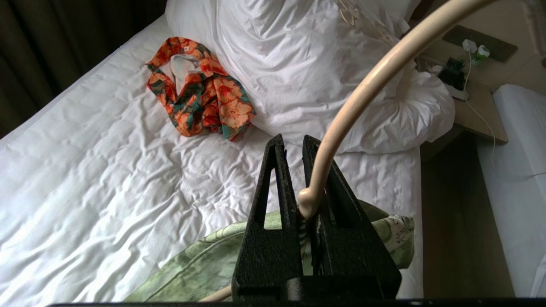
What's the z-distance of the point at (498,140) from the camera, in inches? Around 51.2 in.
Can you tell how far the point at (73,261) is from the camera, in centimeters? Around 57.6 cm.
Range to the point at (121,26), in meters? Around 1.648 m.
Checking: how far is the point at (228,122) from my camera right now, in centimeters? Around 79.8 cm.
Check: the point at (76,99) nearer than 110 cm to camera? Yes.
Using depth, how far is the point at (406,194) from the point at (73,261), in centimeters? Around 89.9 cm.
